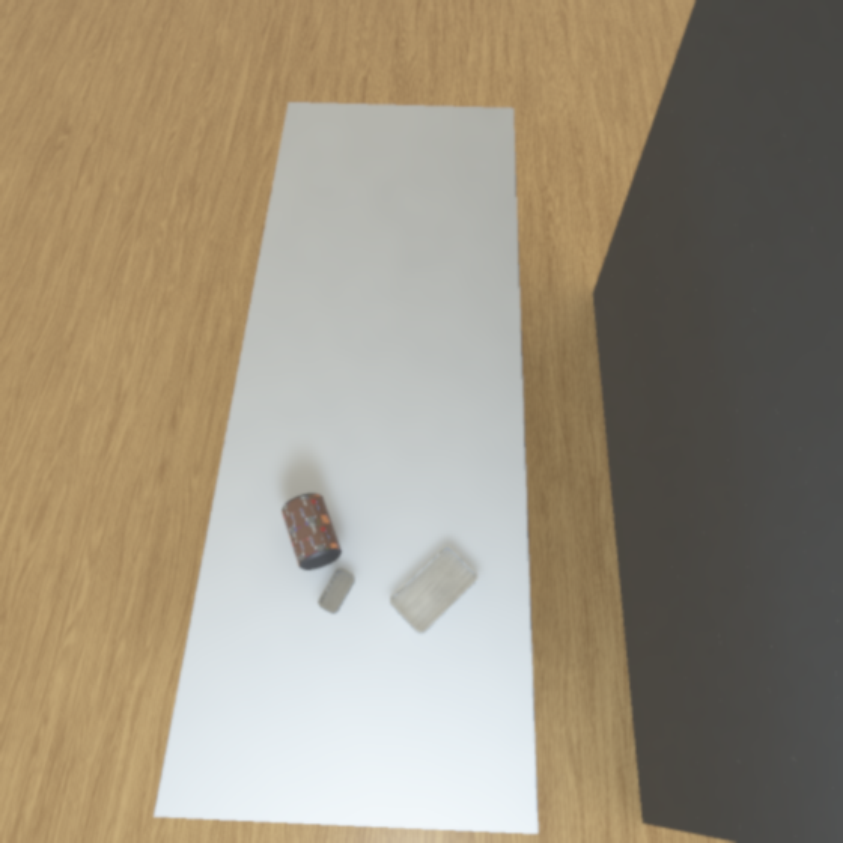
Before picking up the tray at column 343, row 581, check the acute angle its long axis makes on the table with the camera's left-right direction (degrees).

63

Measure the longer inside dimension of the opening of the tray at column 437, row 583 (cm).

13

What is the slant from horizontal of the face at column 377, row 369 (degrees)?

0

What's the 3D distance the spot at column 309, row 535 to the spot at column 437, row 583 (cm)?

23

